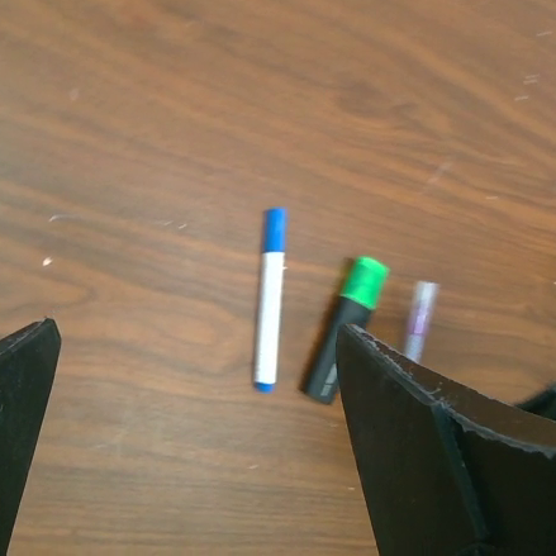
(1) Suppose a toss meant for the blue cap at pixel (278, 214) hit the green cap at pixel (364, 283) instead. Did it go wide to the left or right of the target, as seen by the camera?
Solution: right
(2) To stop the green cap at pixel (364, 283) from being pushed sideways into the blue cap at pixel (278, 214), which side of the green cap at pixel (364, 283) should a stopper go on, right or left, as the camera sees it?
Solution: left
